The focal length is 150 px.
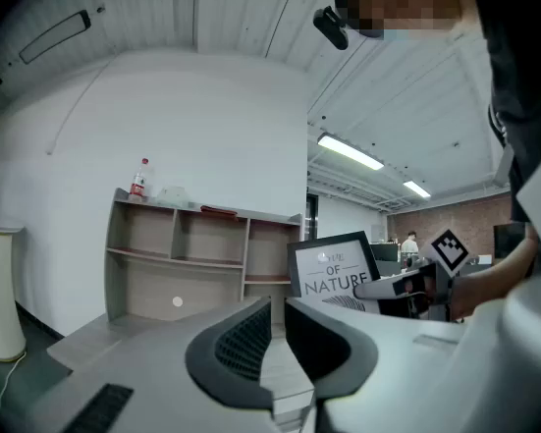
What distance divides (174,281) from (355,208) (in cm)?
511.0

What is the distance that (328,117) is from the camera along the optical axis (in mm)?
1871

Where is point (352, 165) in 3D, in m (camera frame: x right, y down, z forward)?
(1.771, -1.122, 2.883)

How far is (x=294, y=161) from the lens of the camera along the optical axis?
91.9 cm

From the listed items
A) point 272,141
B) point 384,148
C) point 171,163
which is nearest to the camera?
point 171,163

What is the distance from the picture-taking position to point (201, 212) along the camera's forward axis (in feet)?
1.906

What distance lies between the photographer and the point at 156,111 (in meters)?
0.702

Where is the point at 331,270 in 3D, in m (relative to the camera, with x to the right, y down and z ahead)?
(0.107, 0.094, 0.238)

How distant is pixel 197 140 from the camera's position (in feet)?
2.479

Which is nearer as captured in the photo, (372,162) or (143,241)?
(143,241)

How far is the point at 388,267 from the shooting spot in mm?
2005

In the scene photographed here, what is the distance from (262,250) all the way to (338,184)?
12.190 feet

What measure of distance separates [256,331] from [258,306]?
0.63 inches

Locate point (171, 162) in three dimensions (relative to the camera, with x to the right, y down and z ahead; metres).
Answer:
(-0.530, -0.294, 0.692)

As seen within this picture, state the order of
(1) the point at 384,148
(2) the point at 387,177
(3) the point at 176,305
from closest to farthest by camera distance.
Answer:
(3) the point at 176,305
(1) the point at 384,148
(2) the point at 387,177

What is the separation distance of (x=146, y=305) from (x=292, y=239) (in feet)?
2.705

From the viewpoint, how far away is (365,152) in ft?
6.115

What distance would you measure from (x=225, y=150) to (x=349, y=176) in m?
3.267

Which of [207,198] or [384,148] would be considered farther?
[384,148]

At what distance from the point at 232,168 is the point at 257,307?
800 mm

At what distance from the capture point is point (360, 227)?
441.9 cm

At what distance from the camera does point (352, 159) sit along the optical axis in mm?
2687

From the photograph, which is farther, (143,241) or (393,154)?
(393,154)
